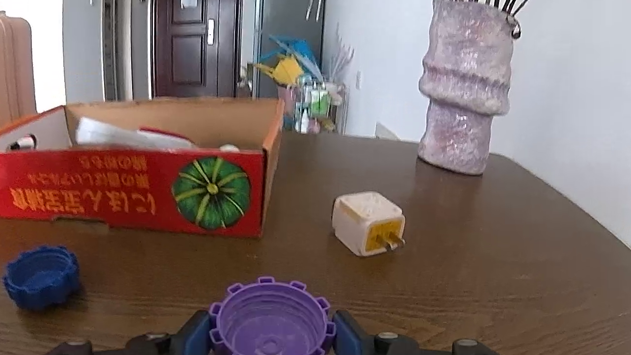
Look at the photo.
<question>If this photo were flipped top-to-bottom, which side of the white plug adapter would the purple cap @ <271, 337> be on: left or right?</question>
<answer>left</answer>
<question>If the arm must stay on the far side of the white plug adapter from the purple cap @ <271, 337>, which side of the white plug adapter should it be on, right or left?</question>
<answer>right</answer>
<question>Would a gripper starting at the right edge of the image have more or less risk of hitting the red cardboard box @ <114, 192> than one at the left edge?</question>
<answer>less</answer>
